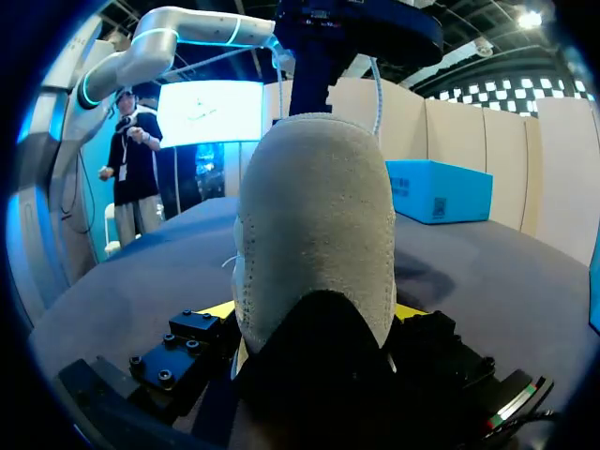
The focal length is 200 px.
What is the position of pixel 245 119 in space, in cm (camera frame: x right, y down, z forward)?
(-64.0, -104.5, 156.4)

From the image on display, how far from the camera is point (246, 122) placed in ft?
5.185

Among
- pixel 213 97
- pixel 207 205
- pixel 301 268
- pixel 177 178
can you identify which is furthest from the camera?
pixel 177 178

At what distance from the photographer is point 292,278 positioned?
0.234 feet

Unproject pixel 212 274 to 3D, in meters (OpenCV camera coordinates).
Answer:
(-0.114, 0.049, 0.199)

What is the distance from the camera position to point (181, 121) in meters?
1.266

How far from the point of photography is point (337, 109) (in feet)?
5.361

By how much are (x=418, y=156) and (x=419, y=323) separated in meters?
2.293

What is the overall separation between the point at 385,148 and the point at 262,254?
6.321 feet

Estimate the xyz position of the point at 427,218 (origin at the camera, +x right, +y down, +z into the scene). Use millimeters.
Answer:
(253, -26, 383)

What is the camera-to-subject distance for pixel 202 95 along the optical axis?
1275 millimetres

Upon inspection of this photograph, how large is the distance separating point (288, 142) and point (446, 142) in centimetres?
243.7

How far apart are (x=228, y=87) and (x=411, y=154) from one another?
1969 millimetres

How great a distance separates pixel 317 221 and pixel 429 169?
395mm

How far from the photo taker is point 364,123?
1.635 metres

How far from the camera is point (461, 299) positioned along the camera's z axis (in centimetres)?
14.2

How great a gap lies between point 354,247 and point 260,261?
37 mm

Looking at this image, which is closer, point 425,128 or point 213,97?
point 213,97

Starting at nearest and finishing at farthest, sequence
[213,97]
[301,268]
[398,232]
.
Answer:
[301,268]
[398,232]
[213,97]

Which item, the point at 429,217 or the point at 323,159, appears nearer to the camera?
the point at 323,159

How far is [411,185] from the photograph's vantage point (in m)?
0.426

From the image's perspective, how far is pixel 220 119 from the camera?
145.4 cm

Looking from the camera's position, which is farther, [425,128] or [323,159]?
[425,128]
